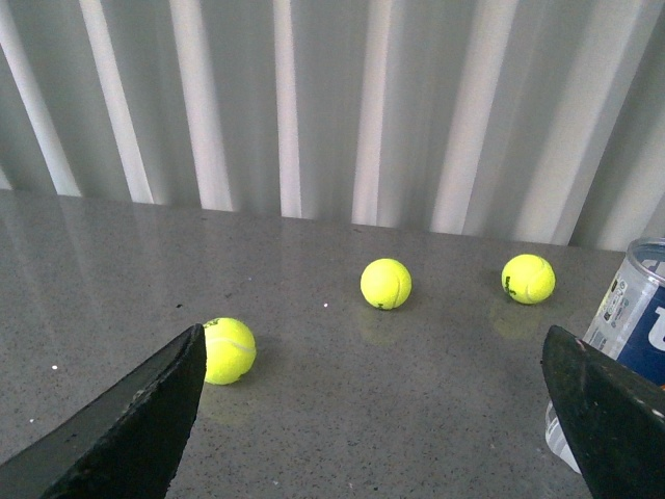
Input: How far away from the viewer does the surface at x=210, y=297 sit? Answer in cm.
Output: 56.0
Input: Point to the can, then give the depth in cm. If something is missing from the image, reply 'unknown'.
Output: x=628, y=323, 29.7 cm
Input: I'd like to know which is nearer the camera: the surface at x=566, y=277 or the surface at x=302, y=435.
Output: surface at x=302, y=435
